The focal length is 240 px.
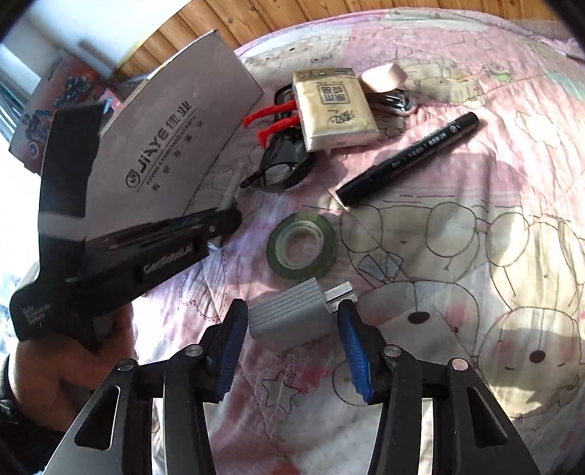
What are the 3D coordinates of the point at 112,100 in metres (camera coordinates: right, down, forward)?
(-0.556, -0.433, 0.486)

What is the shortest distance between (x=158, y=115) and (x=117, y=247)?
168 millimetres

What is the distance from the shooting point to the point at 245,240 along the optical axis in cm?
18.6

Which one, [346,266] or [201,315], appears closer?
[346,266]

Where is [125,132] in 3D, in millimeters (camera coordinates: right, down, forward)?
(-154, -99, 164)

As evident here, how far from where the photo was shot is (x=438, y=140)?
5.37 inches

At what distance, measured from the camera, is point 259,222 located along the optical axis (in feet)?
0.62

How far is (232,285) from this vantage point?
0.573ft

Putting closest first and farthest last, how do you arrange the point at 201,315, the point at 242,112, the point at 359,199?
the point at 359,199, the point at 201,315, the point at 242,112

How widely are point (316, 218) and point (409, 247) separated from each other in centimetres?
6.4

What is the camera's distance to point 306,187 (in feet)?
0.59

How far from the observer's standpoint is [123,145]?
16.7 cm

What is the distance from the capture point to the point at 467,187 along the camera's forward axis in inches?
4.85

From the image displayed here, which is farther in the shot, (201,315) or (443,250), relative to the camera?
(201,315)

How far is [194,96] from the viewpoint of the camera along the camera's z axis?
0.686 ft

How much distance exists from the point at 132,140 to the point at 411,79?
28.4cm

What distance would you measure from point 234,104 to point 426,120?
0.718ft

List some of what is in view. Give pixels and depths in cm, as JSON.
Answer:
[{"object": "box", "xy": [169, 142], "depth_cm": 20.6}, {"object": "red clip", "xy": [282, 126], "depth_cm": 18.5}, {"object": "tissue pack", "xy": [332, 107], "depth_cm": 15.9}, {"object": "green tape roll", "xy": [301, 245], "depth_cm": 16.2}, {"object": "pale eraser-like block", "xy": [381, 76], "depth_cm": 14.9}, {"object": "grey ribbed block", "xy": [285, 315], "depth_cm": 11.6}]
